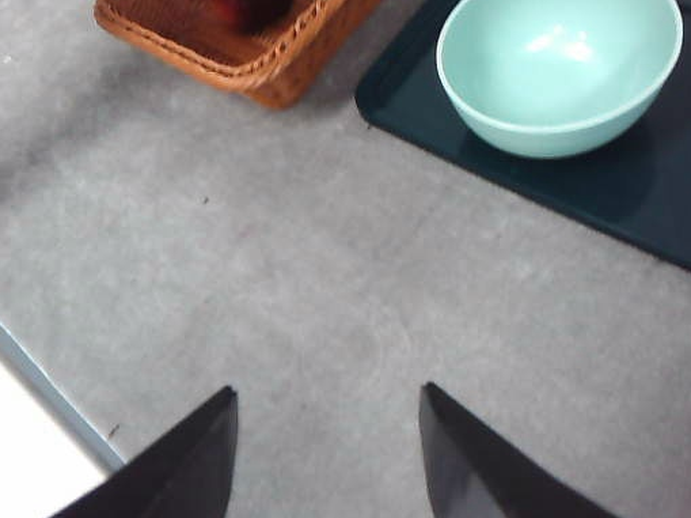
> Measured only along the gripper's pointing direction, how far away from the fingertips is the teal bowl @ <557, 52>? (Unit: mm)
293 millimeters
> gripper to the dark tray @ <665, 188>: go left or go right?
Right
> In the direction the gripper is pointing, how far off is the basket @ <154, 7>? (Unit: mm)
421 millimeters
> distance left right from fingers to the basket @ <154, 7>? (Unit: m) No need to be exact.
Left 0.14 meters
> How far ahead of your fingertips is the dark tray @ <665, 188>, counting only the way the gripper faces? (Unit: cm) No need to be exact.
21 centimeters
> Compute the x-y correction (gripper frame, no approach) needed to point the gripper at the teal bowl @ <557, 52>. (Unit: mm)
Right 142 millimeters; up 53 millimeters
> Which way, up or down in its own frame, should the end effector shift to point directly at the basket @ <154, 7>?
Up
